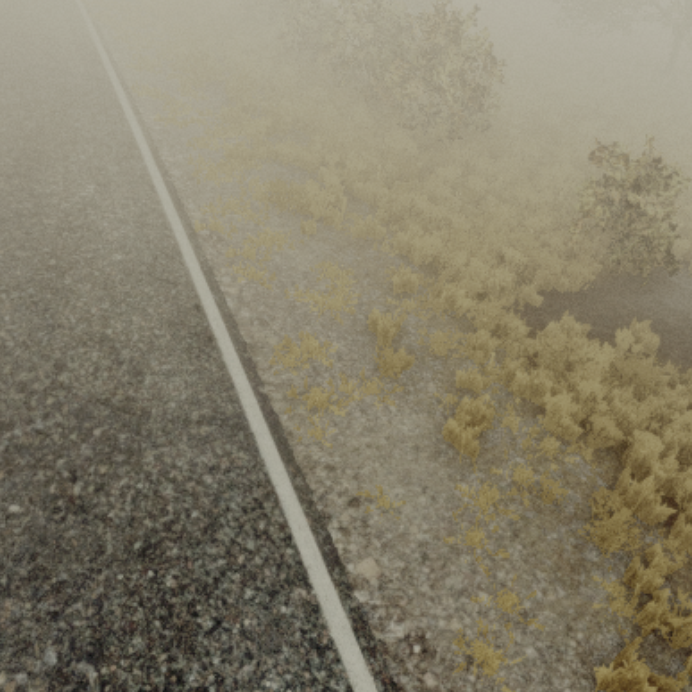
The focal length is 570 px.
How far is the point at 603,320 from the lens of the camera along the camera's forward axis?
936 cm

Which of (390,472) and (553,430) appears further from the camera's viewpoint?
(553,430)

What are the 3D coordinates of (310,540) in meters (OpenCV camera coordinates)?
(-0.30, 1.75, 5.08)

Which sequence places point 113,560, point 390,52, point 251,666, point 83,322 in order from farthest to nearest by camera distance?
point 390,52, point 83,322, point 113,560, point 251,666

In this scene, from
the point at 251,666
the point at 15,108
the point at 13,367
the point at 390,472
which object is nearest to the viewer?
the point at 251,666

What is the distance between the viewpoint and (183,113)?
1380 cm

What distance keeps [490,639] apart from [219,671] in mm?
2190

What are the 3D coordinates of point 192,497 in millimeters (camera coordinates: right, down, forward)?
(-1348, 1383, 5296)

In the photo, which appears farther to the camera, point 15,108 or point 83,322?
point 15,108

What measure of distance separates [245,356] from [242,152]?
641 cm

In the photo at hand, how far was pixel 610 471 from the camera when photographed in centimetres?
641

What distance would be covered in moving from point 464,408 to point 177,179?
730cm

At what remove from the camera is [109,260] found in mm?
8306

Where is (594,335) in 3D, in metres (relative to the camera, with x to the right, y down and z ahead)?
(4.10, -0.17, 8.96)

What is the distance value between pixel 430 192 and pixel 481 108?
14.4 ft

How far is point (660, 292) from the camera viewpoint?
10.5 meters

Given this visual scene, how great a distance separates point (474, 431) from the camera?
624 cm

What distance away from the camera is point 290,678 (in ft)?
13.5

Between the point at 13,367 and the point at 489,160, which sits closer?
the point at 13,367

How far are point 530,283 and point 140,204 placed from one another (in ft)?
21.8

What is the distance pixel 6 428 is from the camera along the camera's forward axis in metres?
5.70

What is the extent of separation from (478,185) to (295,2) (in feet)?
33.2

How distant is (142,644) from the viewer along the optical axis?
4207 mm
